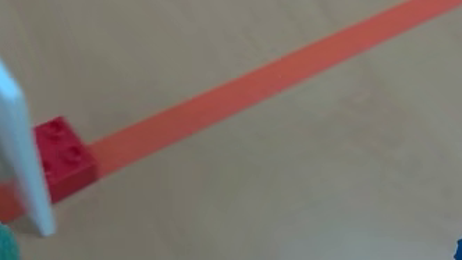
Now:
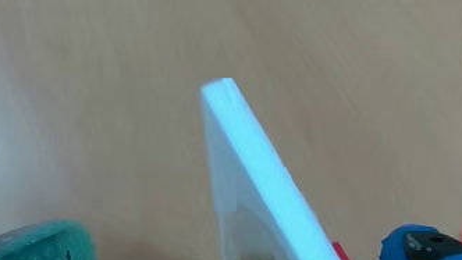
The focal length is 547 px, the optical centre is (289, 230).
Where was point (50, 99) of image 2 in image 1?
out of view
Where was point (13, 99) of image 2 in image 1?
out of view
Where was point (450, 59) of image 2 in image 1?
out of view
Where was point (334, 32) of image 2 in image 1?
out of view
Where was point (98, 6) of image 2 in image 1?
out of view
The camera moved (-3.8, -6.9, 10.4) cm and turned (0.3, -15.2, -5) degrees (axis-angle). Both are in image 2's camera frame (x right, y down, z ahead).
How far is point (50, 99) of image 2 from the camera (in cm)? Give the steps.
In image 1: out of view, so can't triangulate
Estimated depth ≈ 22.7 cm
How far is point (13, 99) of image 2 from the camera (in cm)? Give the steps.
In image 1: out of view, so can't triangulate
Estimated depth ≈ 22.7 cm
